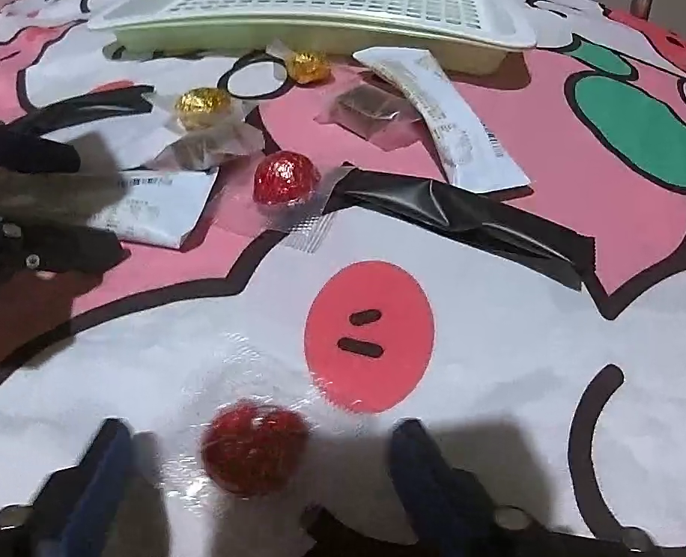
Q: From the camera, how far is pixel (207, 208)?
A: I'd estimate 18.2cm.
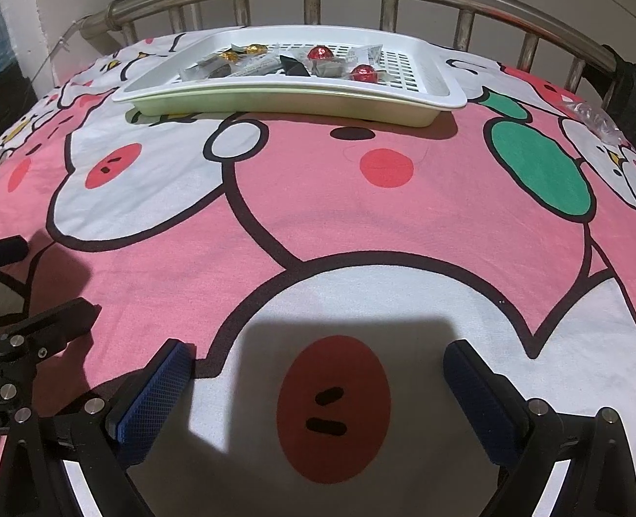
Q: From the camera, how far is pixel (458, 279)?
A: I'd estimate 13.3cm.
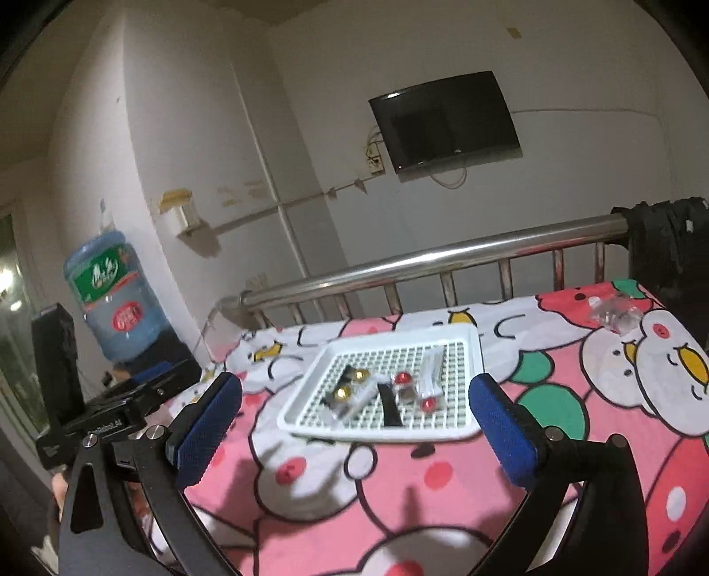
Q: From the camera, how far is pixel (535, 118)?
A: I'd estimate 103.9cm.
